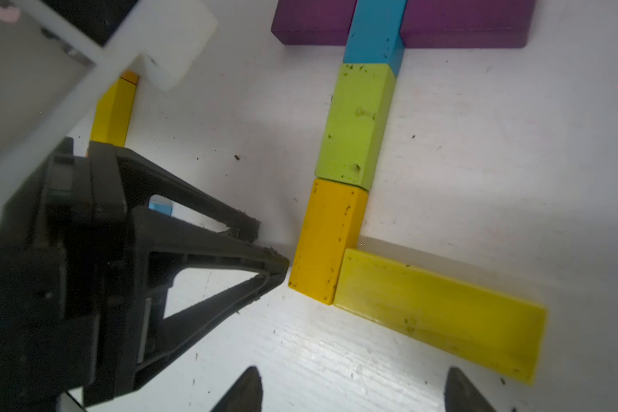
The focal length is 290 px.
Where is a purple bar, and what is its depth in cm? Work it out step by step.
Pixel: (470, 9)
Endpoints: (406, 7), (534, 6)
Span in the image = √((534 − 406)² + (7 − 6)²) = 128 px
Real span ≈ 5.8 cm
Distance = focal length × real span ÷ span in the image = 290 × 5.8 ÷ 128 = 13.1 cm
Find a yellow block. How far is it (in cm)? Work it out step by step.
Pixel: (481, 324)
Endpoints: (429, 344), (451, 278)
Span in the image = √((451 − 429)² + (344 − 278)²) = 70 px
Real span ≈ 2.9 cm
Distance = focal length × real span ÷ span in the image = 290 × 2.9 ÷ 70 = 12.0 cm
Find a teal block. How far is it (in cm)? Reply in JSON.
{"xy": [375, 43], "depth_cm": 15.5}
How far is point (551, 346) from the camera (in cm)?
12.2
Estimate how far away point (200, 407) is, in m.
0.198
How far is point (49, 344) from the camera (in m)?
0.084
